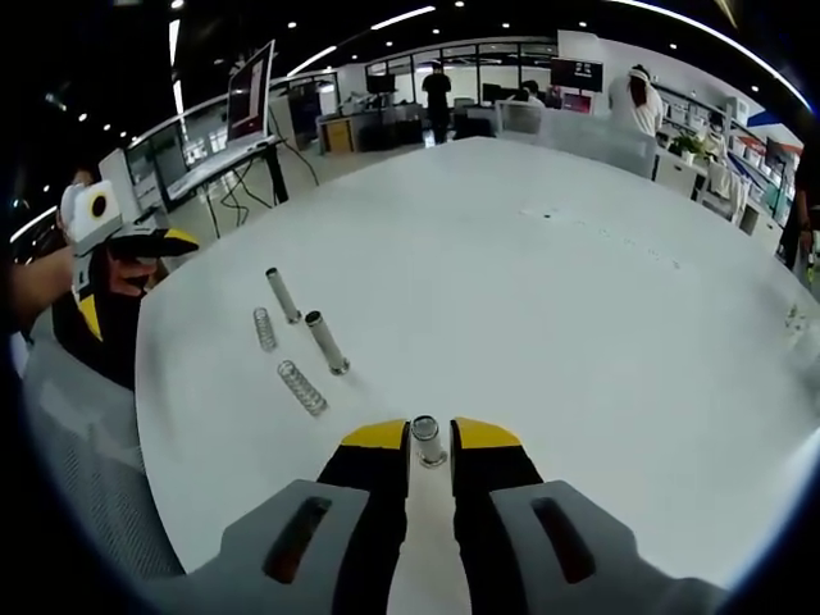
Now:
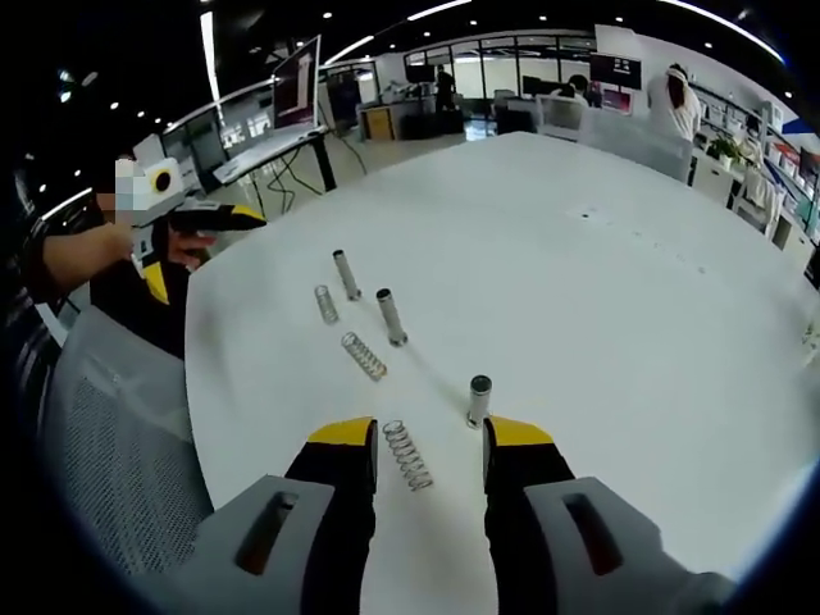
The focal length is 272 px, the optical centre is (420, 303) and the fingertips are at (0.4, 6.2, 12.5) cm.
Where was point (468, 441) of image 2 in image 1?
[423, 479]
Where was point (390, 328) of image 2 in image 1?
[327, 355]
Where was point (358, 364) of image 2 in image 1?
[296, 397]
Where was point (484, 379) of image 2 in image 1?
[429, 420]
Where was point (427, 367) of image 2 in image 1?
[372, 395]
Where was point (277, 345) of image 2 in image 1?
[217, 376]
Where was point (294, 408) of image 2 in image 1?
[234, 447]
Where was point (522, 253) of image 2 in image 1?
[478, 259]
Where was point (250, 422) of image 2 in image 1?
[194, 462]
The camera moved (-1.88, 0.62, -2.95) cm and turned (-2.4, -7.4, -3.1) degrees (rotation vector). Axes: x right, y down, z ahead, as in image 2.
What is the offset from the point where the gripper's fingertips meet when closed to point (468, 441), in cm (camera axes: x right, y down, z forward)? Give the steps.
Same point in image 1: (423, 479)
Lens distortion: too large to triangulate
Depth by eye ≈ 16.7 cm
Right of the camera ≈ 3.2 cm
Down from the camera ≈ 9.4 cm
From the fingertips = (right, down, depth) - fingertips = (3.2, 9.4, 16.7) - (0.4, 6.2, 12.5) = (2.8, 3.2, 4.2) cm
Between the fingers? no
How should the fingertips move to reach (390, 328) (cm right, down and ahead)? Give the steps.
Same point in image 1: (327, 355)
Lens distortion: too large to triangulate
Depth by eye ≈ 22.2 cm
Right of the camera = (x - centre x) * depth / focal length = (390 - 420) * 22.2 / 272 = -2.4 cm
Down from the camera = (y - centre y) * depth / focal length = (328 - 303) * 22.2 / 272 = 2.0 cm
From the fingertips = (right, down, depth) - fingertips = (-2.4, 2.0, 22.2) - (0.4, 6.2, 12.5) = (-2.8, -4.2, 9.7) cm
Between the fingers? no
